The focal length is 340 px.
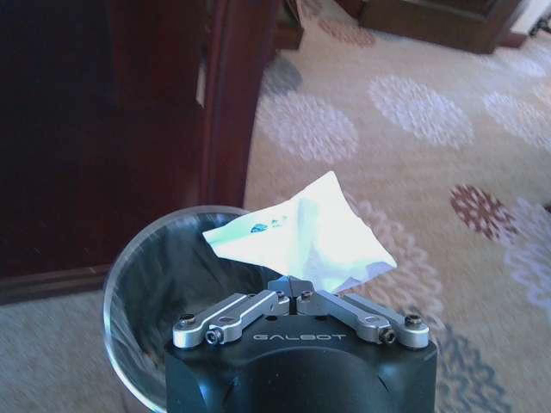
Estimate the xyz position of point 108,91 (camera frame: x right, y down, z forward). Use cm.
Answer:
(-34.8, -25.0, 71.4)

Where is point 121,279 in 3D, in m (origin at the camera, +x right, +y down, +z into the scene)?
(-0.149, 0.070, 0.334)

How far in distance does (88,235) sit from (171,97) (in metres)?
0.387

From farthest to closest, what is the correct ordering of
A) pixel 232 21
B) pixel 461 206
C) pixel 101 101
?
pixel 461 206, pixel 101 101, pixel 232 21

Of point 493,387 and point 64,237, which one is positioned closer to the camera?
point 64,237

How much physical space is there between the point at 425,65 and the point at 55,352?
172.1 centimetres

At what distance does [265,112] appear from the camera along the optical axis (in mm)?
990

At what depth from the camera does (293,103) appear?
1.057 meters

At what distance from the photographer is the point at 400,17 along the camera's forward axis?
165.1 cm

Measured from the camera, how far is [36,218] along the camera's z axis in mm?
526

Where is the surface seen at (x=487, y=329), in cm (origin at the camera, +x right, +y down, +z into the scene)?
(45.5, 25.6, 70.3)

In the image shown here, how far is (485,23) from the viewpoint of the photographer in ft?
5.729

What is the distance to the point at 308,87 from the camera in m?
1.146

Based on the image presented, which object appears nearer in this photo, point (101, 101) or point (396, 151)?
point (101, 101)

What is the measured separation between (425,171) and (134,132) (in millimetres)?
810

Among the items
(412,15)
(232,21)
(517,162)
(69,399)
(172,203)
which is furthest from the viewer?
(412,15)

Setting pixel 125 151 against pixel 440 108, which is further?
pixel 440 108

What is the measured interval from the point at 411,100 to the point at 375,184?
0.577 metres

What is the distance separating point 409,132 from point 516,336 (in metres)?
0.680

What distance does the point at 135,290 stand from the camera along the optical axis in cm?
38.3

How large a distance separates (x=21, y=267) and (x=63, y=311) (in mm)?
95

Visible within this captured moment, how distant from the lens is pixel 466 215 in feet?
3.043

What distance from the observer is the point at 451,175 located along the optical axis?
1029 millimetres
